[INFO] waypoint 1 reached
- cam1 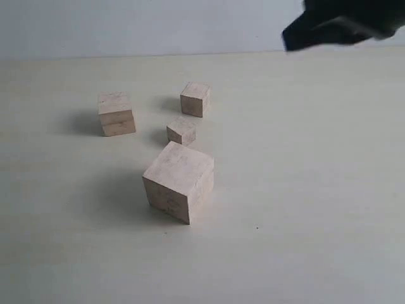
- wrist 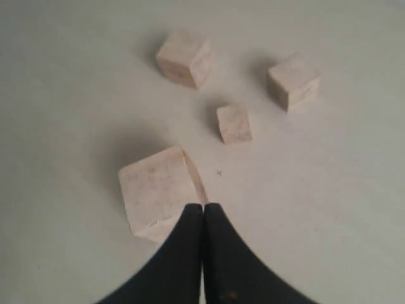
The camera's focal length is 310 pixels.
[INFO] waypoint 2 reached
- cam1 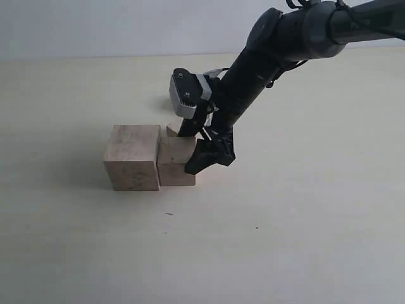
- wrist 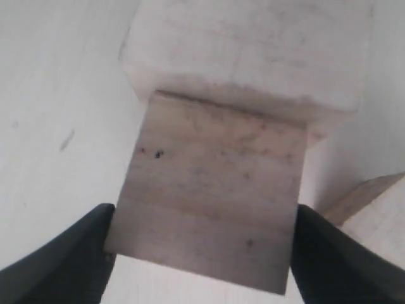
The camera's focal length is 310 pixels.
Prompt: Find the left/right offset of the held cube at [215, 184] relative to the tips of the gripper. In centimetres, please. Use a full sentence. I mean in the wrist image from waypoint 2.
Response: Centering the tool tip on the held cube at [215, 184] calls for a sideways translation of 0.5 cm to the right.

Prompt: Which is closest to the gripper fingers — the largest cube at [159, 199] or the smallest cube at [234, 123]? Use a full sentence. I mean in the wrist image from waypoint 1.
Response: Given the largest cube at [159, 199] and the smallest cube at [234, 123], the closer one to the gripper is the largest cube.

